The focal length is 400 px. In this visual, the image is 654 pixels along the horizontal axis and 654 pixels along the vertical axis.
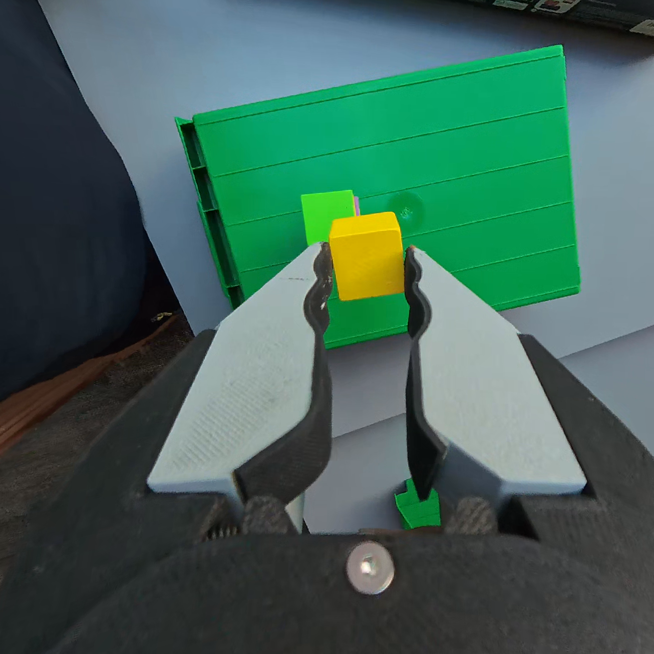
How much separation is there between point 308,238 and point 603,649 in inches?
6.91

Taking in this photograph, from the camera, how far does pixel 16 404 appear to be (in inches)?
25.65

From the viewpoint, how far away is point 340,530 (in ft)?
1.933

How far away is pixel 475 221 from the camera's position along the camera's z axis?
289mm

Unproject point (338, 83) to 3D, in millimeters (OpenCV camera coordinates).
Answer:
(13, -225, 351)

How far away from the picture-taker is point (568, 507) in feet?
0.196

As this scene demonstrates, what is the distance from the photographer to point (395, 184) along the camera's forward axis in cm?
28.1

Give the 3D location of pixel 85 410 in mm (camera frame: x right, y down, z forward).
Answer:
(-715, 240, 1340)

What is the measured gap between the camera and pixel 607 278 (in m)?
0.406

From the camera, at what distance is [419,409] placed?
76 mm

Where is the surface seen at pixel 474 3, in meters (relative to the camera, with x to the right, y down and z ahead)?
(0.132, -0.287, 0.318)

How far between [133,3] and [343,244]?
1.167 ft

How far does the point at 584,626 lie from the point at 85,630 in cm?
5.5

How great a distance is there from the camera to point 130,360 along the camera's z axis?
1278 mm

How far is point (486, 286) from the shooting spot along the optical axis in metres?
0.306
